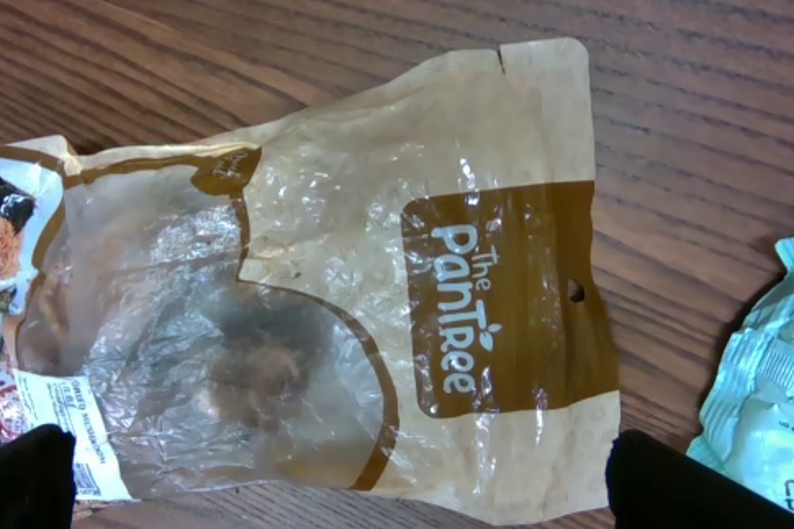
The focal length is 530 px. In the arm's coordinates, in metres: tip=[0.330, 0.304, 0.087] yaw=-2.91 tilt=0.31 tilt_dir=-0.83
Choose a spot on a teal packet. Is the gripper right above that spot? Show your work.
Teal packet: pixel (789, 441)
Spot straight below the gripper: (390, 339)
Offset right in the picture ≈ 0.114 m
Offset up in the picture ≈ -0.023 m
Picture right, in the arm's axes = (cos(yaw), sin(yaw)) = (cos(-2.91), sin(-2.91)) = (-0.973, -0.230)
Picture up, in the arm's axes = (-sin(yaw), cos(yaw)) = (0.230, -0.973)
Move = offset right × picture right + offset up × picture up = 0.114 × (-0.973, -0.230) + (-0.023) × (0.230, -0.973) = (-0.116, -0.004) m
Goal = tip + move = (0.330, 0.304) + (-0.116, -0.004) = (0.214, 0.300) m
Length of the move = √((-0.116)² + (-0.004)²) = 0.116 m
Lined up (within 0.02 m)? 0.116 ≥ 0.02, so no
